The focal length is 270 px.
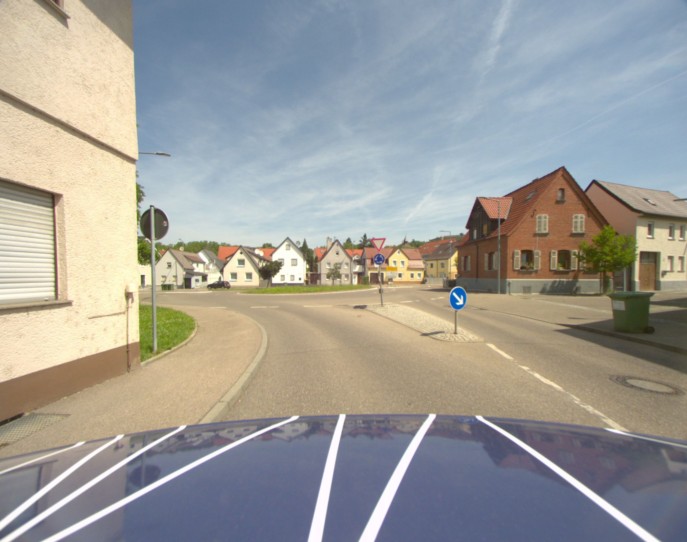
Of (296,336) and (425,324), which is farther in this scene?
(425,324)

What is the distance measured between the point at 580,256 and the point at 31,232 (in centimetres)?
2800

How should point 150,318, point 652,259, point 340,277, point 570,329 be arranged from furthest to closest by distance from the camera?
point 340,277, point 652,259, point 570,329, point 150,318

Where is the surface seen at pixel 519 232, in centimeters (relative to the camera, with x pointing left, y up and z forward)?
(-1360, 292, 2071)

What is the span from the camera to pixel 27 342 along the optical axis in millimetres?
2778

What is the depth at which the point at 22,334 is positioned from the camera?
2744 millimetres

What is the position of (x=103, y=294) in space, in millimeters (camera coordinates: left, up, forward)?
(3314, -331, 3653)

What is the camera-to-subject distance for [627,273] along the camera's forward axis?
2093cm

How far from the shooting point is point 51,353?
2.99 meters

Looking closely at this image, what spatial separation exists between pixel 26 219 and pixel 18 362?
5.01 ft

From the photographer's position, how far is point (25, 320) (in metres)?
2.84

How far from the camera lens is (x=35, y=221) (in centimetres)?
302

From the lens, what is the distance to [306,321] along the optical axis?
10530 millimetres

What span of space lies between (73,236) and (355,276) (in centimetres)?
4884

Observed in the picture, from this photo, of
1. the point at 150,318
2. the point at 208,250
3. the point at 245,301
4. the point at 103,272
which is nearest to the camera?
the point at 103,272

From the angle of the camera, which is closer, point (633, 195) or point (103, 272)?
point (103, 272)

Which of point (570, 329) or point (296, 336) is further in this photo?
point (570, 329)

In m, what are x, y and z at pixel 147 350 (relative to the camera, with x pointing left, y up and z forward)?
(3.92, -1.60, 5.25)

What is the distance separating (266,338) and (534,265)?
21.6m

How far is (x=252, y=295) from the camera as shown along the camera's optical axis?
2378cm

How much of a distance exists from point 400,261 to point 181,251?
42.4 m

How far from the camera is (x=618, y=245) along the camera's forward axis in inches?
710

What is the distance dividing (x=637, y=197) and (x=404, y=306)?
25.5 metres
